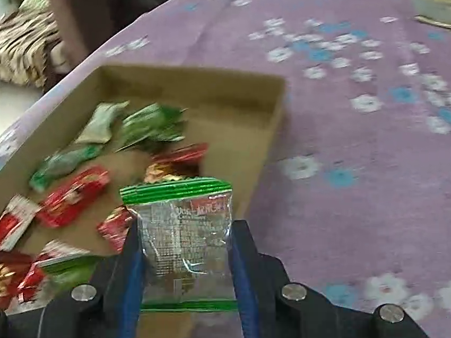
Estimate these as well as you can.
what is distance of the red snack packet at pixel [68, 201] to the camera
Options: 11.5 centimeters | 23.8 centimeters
23.8 centimeters
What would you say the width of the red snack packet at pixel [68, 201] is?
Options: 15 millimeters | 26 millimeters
26 millimeters
